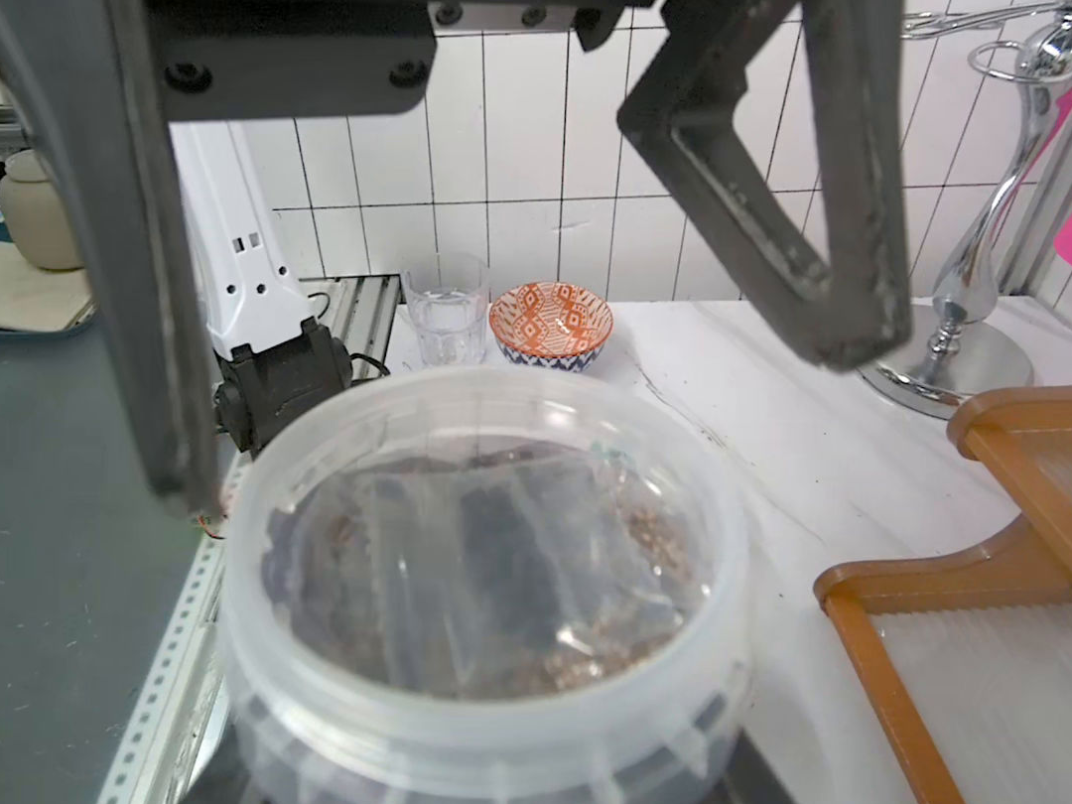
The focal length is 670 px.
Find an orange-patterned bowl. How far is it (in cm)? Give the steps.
Position in the image: (549, 323)
Edge pixels: (488, 315), (610, 333)
Apparent span = √((610 − 488)² + (333 − 315)²) = 123 px
Physical span ≈ 12.0 cm
Distance from the camera = focal length × physical span / apparent span = 670 × 12.0 / 123 = 65.4 cm
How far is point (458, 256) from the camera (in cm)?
79.9
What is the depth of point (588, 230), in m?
0.778
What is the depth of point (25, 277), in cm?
80.0
